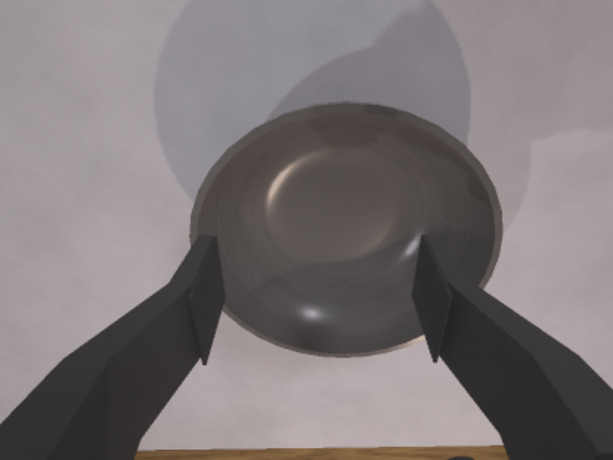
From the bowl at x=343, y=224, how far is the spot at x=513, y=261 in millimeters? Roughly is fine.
94 mm

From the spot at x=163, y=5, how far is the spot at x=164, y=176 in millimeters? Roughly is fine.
73 mm

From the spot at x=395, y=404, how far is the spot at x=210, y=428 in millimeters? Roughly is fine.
141 mm

